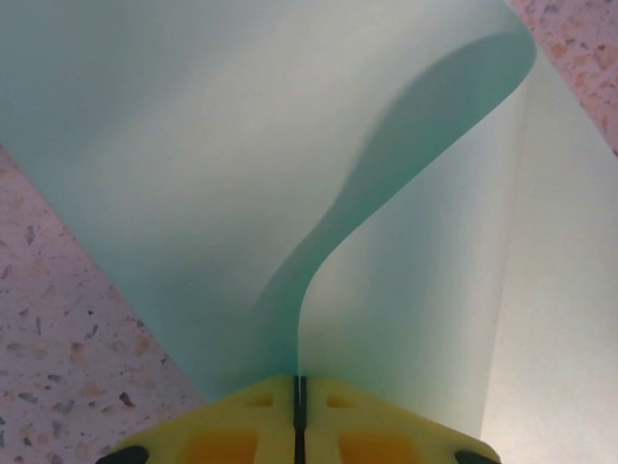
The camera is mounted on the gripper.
- range to the spot at <139, 353>: 9.3 centimetres
- the spot at <536, 178> camera range: 9.4 centimetres
- closer to camera (the spot at <536, 231> vs the spot at <329, 442>): The spot at <329, 442>
- the spot at <122, 45> z-depth: 8.7 centimetres
- viewer distance to the spot at <424, 335>: 9.3 centimetres
- measured distance the spot at <122, 45> to the spot at <536, 178>: 8.7 centimetres
- the spot at <441, 91> → the spot at <536, 231> length: 3.4 centimetres
- the spot at <441, 91> camera distance: 9.1 centimetres
